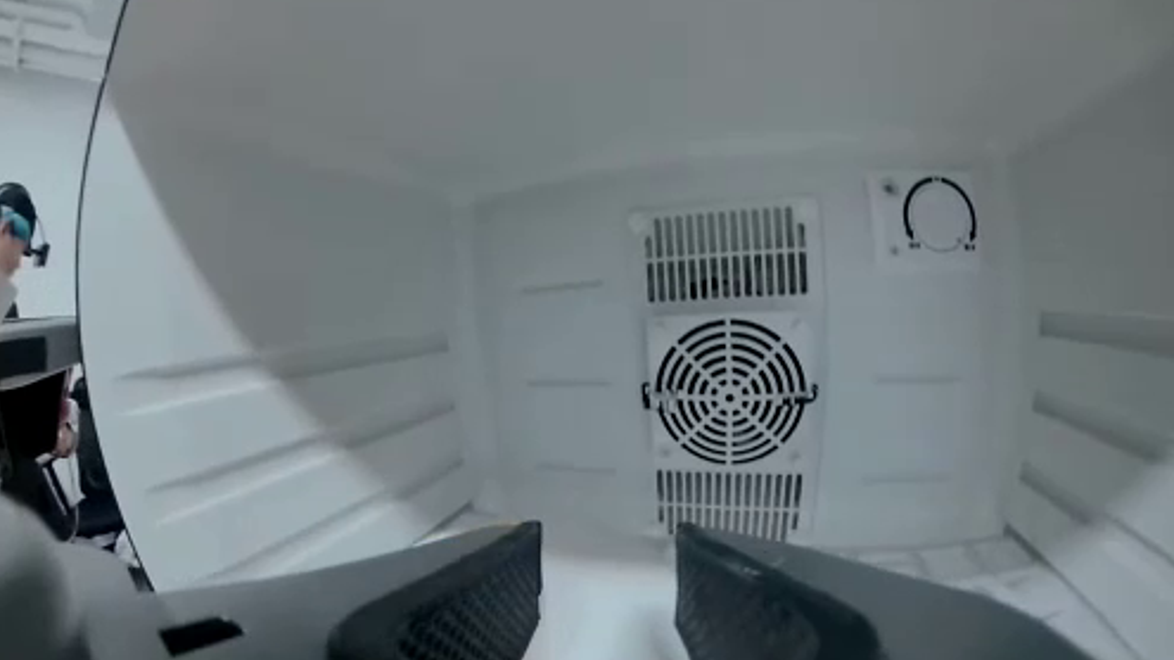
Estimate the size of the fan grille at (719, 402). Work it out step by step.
True span ≈ 8.0 cm
Edge pixels: (680, 442), (782, 340)
Span in the image = √((782 − 680)² + (442 − 340)²) = 144 px
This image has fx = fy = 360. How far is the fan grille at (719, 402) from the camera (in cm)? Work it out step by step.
Distance = focal length × true span ÷ span in the image = 360 × 8.0 ÷ 144 = 20.0 cm
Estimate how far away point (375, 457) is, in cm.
16.8
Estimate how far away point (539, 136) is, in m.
0.159
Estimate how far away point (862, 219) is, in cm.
15.9
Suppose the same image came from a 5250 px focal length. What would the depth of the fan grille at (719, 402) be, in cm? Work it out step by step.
Distance = focal length × true span ÷ span in the image = 5250 × 8.0 ÷ 144 = 291.7 cm
